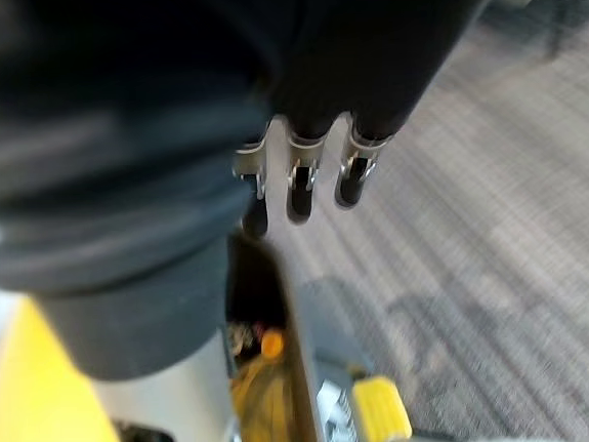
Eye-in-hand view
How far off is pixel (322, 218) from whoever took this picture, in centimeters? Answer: 71.5 cm
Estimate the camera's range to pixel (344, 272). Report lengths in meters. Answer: 0.634 m
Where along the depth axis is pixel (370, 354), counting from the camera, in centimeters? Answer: 54.6 cm
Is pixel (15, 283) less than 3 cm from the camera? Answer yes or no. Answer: No
